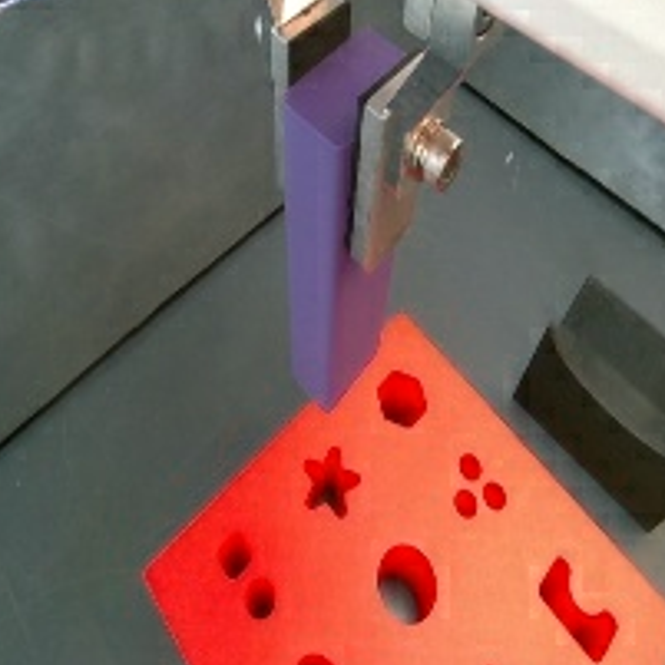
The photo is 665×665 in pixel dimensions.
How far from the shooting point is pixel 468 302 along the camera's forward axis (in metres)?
0.474

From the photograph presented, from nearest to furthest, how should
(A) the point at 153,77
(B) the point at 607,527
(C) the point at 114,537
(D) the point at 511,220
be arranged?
(C) the point at 114,537
(B) the point at 607,527
(A) the point at 153,77
(D) the point at 511,220

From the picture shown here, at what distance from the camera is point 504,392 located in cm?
43.6

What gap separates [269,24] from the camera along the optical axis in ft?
0.407

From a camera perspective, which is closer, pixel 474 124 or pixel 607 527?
pixel 607 527

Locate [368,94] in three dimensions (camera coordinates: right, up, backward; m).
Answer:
(0.008, 0.041, -0.117)

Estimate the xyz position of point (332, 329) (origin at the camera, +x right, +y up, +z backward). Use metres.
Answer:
(0.000, 0.001, -0.167)

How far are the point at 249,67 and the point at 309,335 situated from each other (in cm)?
35.2

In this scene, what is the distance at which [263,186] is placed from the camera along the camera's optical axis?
1.636 feet

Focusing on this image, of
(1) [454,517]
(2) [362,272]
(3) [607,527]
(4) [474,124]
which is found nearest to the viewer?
(2) [362,272]

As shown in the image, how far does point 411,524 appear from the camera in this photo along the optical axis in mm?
330

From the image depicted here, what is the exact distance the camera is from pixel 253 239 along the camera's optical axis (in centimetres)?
49.3

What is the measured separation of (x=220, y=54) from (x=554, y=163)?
36.5 centimetres

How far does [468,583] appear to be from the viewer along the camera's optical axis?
0.316 metres

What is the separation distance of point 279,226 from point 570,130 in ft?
1.095

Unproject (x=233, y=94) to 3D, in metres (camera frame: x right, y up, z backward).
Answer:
(-0.091, 0.164, -0.465)

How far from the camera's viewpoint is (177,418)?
405 mm

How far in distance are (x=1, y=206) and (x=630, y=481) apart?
474 millimetres

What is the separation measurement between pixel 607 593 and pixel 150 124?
0.413 meters

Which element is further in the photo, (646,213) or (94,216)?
(646,213)

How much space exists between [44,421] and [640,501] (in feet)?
1.465

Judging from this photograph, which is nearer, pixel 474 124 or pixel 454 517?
pixel 454 517

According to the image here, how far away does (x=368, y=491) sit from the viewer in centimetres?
33.7
